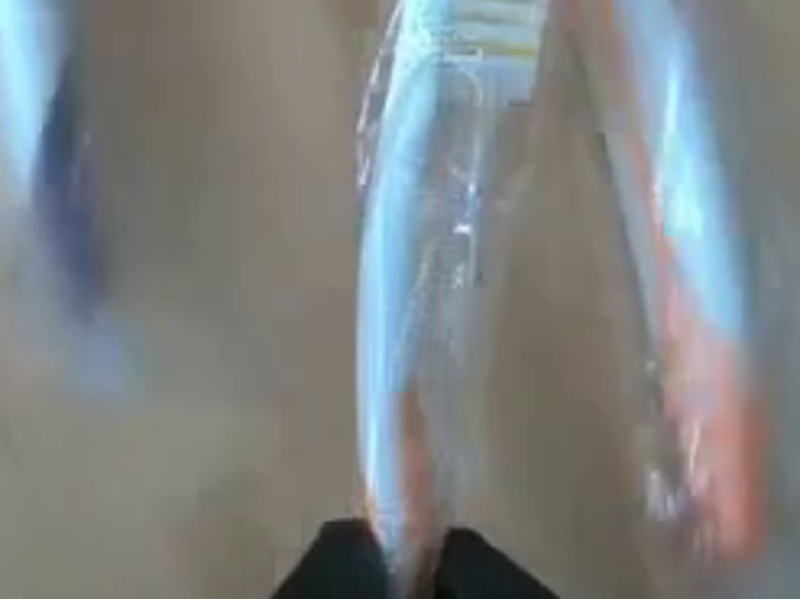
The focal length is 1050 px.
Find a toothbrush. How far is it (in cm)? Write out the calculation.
Pixel: (636, 37)
Endpoints: (620, 198), (724, 174)
Size in pixels = sqrt((724 - 620)**2 + (198 - 174)**2) = 107 px
Physical size ~ 1.4 cm
Distance from the camera = focal length * physical size / size in pixels = 1050 * 1.4 / 107 = 13.7 cm
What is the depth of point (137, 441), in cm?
12.0
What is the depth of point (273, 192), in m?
0.131
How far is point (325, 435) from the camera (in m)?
0.121
